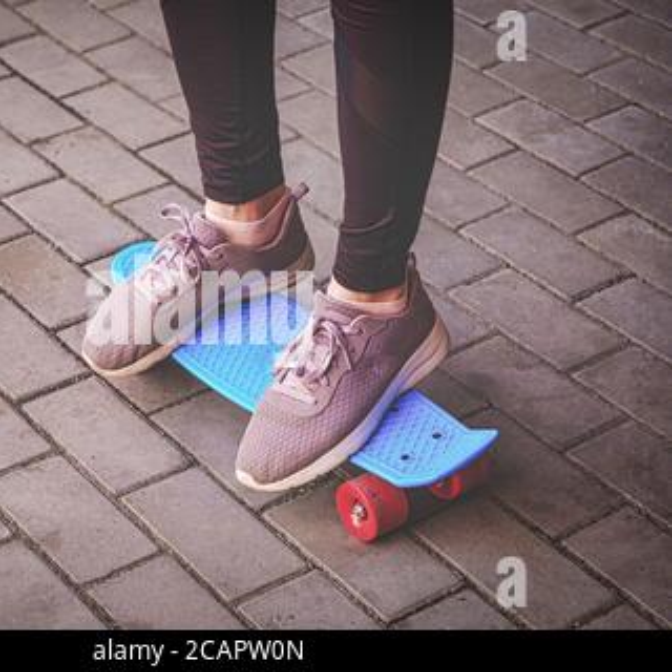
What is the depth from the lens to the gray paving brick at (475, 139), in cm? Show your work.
Edges: (447, 112), (511, 148)
True span across the view ≈ 17.5 cm
Span in the image = √((511 - 447)² + (148 - 112)²) = 73 px
Focal length ≈ 1400 px
Distance from the camera = focal length × true span / span in the image = 1400 × 17.5 / 73 = 335.6 cm
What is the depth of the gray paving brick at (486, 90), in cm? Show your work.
Edges: (454, 65), (515, 98)
True span across the view ≈ 17.6 cm
Span in the image = √((515 - 454)² + (98 - 65)²) = 69 px
Distance from the camera = focal length × true span / span in the image = 1400 × 17.6 / 69 = 357.1 cm
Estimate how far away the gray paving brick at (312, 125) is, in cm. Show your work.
Edges: (281, 102), (337, 156)
True span across the view ≈ 19.3 cm
Span in the image = √((337 - 281)² + (156 - 102)²) = 78 px
Distance from the camera = focal length × true span / span in the image = 1400 × 19.3 / 78 = 346.4 cm
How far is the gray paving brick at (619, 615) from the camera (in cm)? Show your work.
Edges: (583, 626), (656, 626)
True span across the view ≈ 11.4 cm
Span in the image = 656 - 583 = 73 px
Distance from the camera = focal length × true span / span in the image = 1400 × 11.4 / 73 = 218.6 cm
